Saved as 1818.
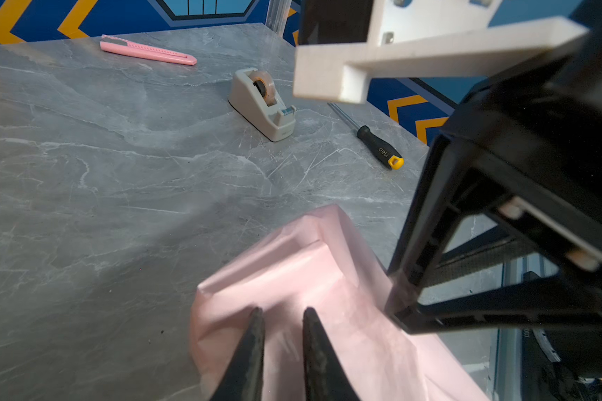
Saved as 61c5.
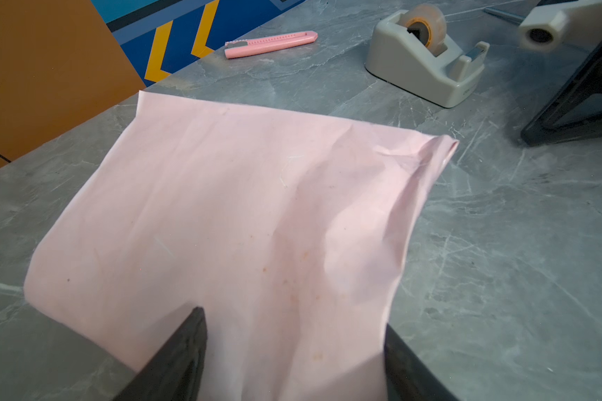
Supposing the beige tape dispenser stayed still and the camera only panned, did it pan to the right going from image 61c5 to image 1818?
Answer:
yes
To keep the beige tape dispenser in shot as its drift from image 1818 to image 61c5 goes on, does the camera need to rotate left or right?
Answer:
right
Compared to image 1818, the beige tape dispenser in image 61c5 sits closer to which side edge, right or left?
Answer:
right
